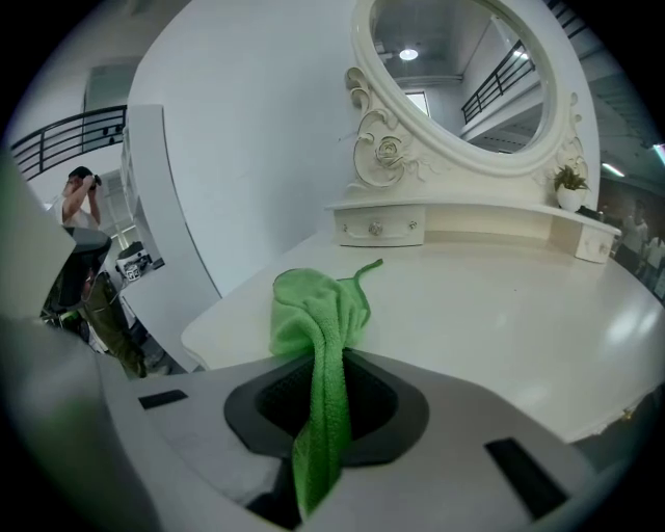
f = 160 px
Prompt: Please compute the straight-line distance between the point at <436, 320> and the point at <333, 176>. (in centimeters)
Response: 42 centimeters.

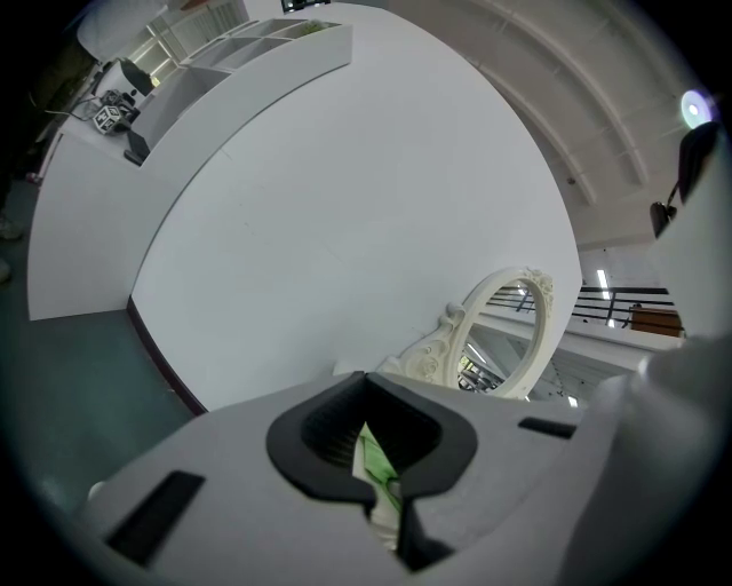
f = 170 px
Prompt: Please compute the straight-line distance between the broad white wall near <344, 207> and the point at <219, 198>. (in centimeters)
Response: 51 centimeters.

